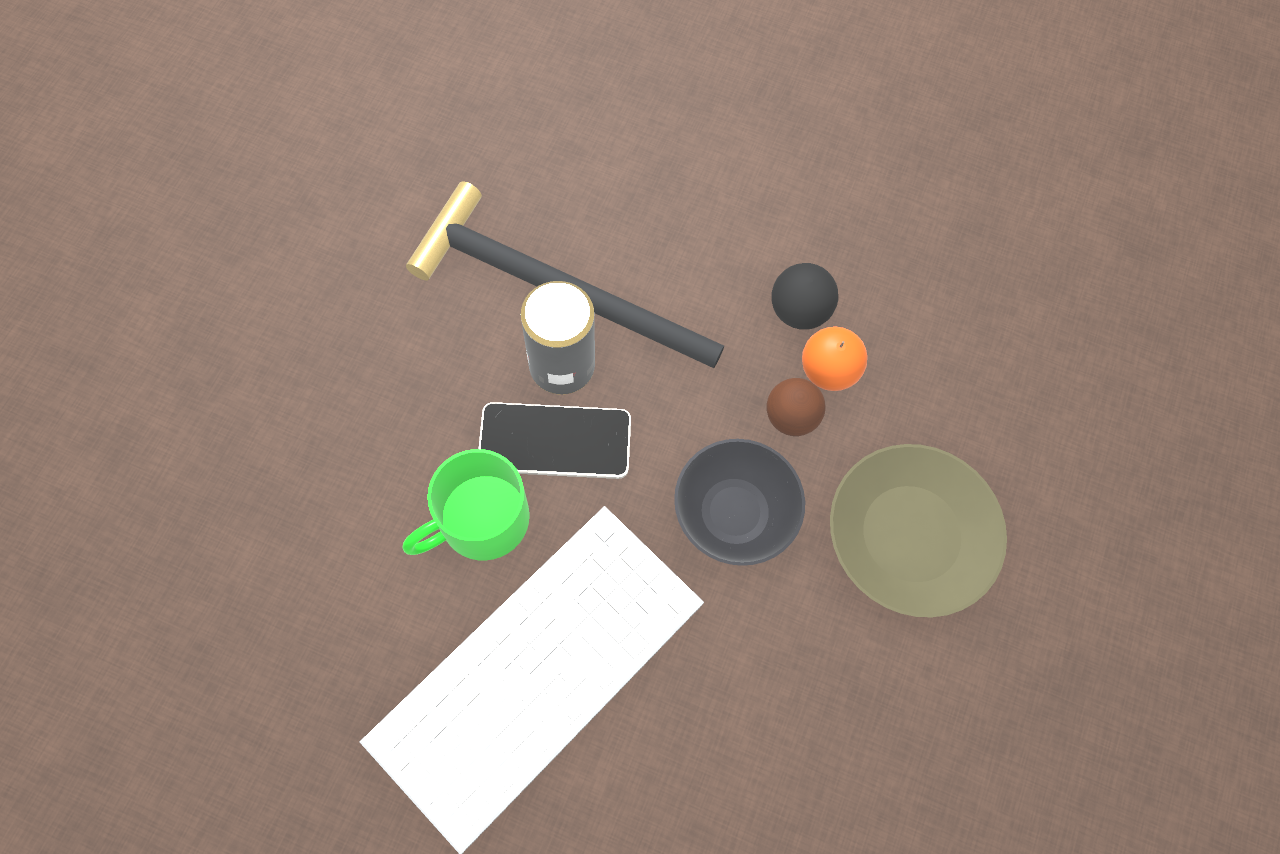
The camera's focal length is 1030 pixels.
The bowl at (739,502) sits 992 mm from the camera.
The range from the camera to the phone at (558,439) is 1002 mm.
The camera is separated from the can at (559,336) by 915 mm.
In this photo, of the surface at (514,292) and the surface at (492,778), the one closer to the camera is the surface at (492,778).
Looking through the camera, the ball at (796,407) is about 973 mm away.
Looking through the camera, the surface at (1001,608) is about 970 mm away.
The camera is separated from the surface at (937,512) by 995 mm.
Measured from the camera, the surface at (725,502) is 991 mm away.
